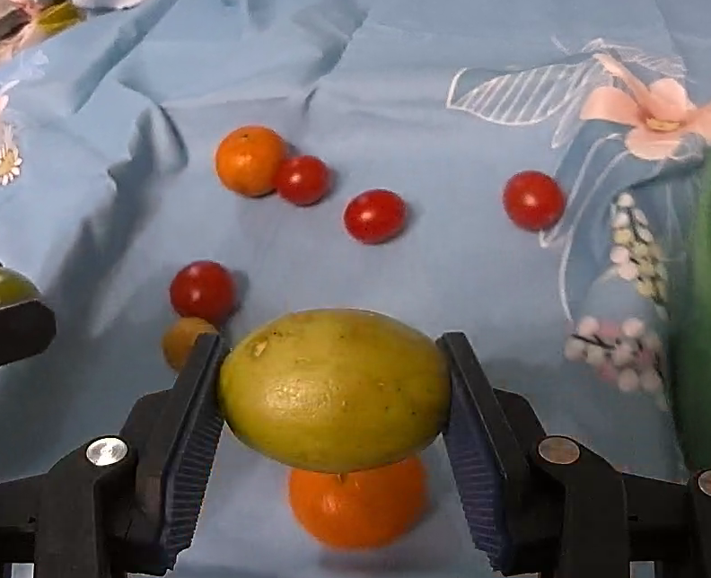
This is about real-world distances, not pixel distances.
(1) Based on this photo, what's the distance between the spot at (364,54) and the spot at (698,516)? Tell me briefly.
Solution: Somewhere around 35.3 cm.
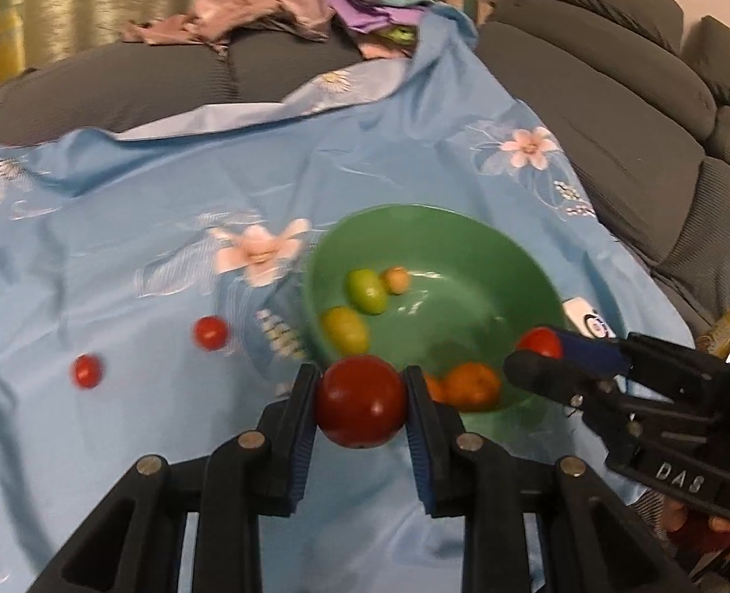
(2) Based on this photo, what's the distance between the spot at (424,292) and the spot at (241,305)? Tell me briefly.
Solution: Somewhere around 17.1 cm.
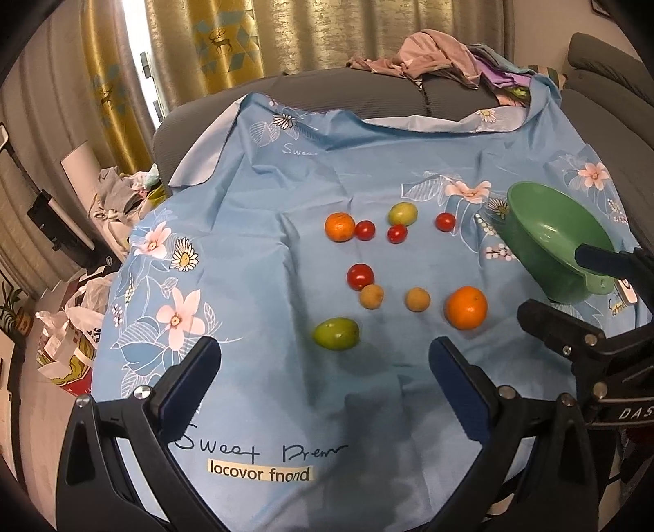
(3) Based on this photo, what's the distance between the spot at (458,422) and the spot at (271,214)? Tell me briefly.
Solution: Somewhere around 33.5 cm.
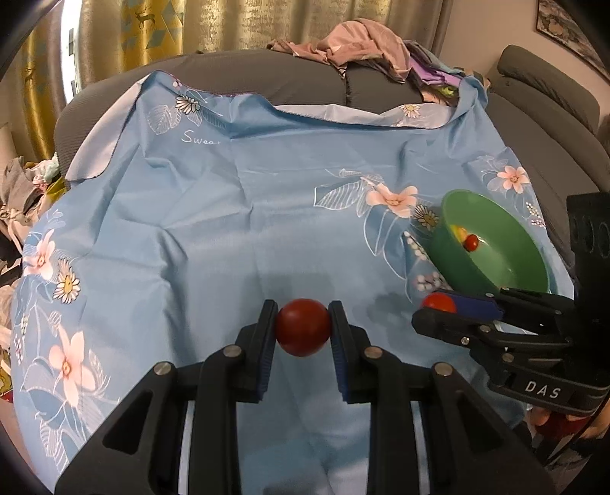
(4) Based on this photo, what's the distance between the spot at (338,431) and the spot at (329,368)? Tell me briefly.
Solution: Somewhere around 6.0 cm.
